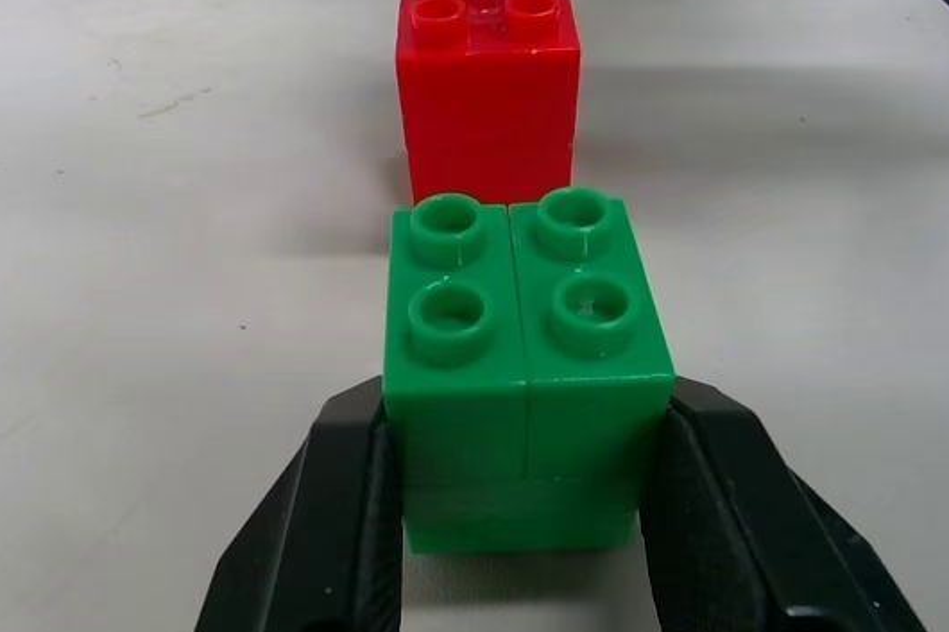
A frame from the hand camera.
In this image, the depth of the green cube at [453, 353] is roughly 0.08 metres.
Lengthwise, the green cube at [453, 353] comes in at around 0.04 metres.
